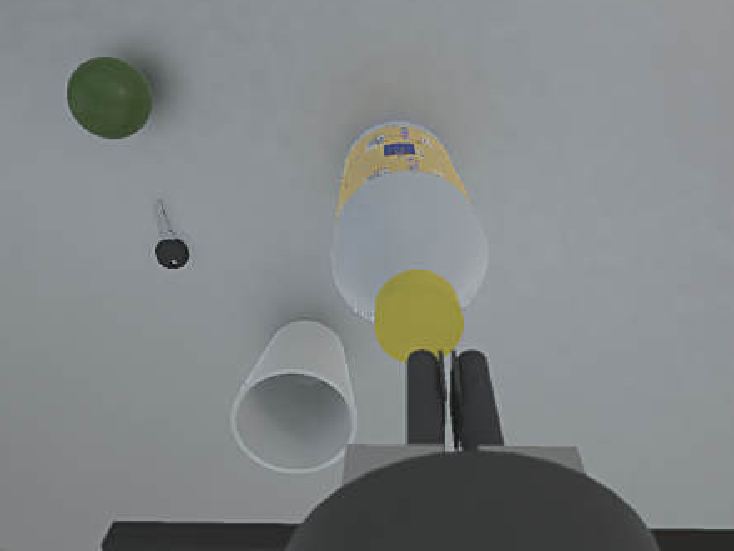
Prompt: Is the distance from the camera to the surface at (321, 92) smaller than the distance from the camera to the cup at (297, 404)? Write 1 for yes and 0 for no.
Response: 1

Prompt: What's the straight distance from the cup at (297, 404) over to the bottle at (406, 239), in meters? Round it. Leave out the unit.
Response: 0.22

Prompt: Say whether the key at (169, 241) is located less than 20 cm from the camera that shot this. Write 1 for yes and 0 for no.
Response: 0

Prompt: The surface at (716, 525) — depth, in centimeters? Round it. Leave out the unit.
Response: 50

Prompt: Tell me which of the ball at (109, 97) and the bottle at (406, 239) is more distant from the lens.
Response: ball

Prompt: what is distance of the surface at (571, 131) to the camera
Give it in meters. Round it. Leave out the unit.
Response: 0.38

